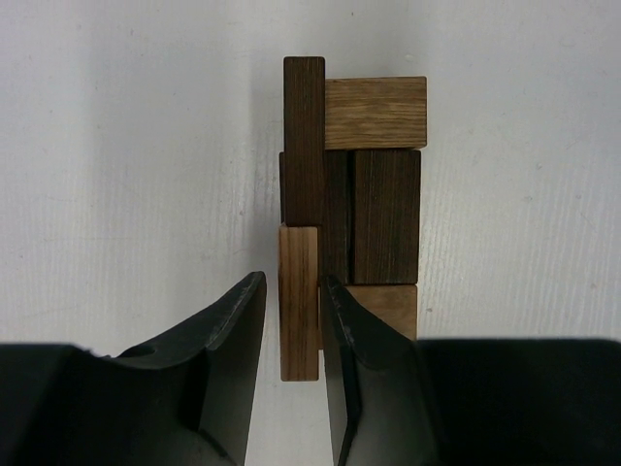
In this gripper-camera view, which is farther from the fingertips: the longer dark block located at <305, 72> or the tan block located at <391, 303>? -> the longer dark block
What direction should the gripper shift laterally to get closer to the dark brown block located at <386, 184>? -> right
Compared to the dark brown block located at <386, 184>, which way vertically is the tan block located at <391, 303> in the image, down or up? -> down
